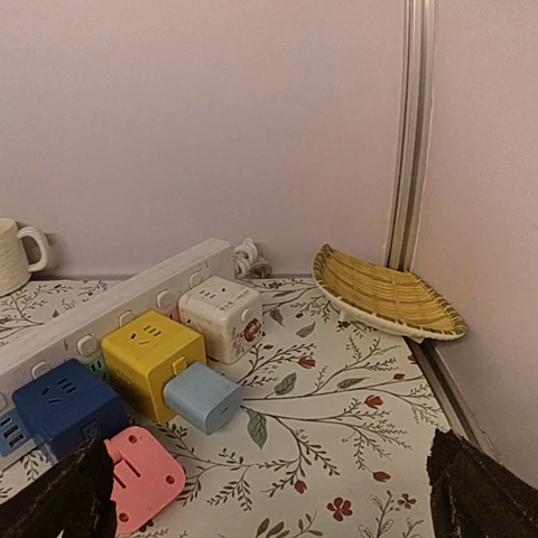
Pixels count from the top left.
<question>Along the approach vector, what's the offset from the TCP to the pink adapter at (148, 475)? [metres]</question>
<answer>0.069 m</answer>
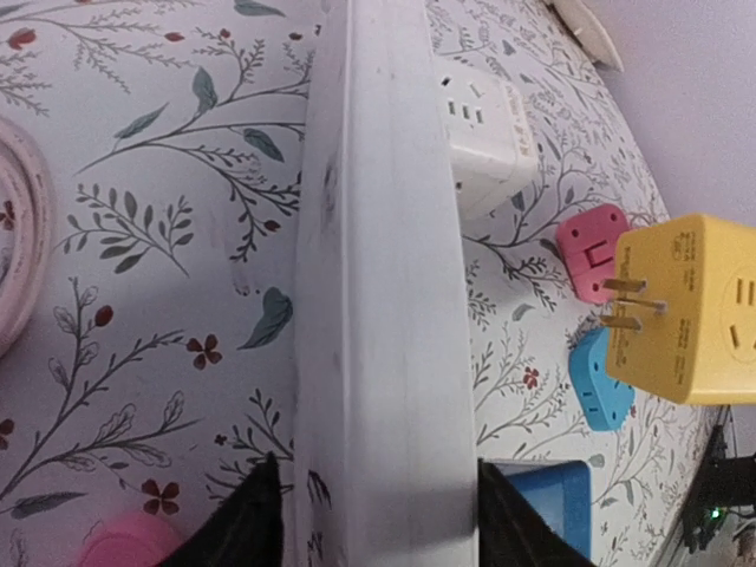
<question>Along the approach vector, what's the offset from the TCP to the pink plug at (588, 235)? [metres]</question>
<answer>0.179 m</answer>
